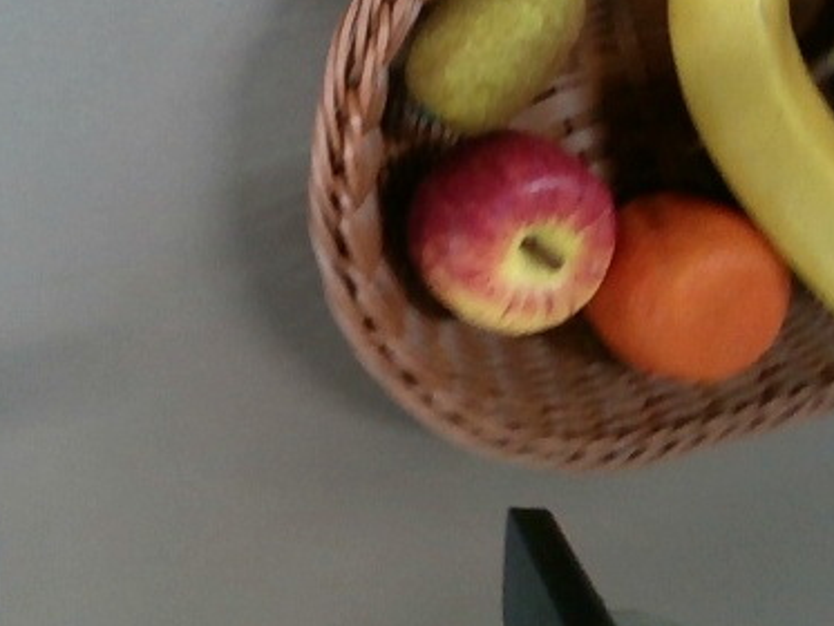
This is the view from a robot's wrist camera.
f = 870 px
In terms of the image's left and right, which way does the banana seen at (781,150) go to reach the apple seen at (513,217)? Answer: left
Advancing 0.09 m: do the gripper fingertips stop short of the apple seen at (513,217)? Answer: yes
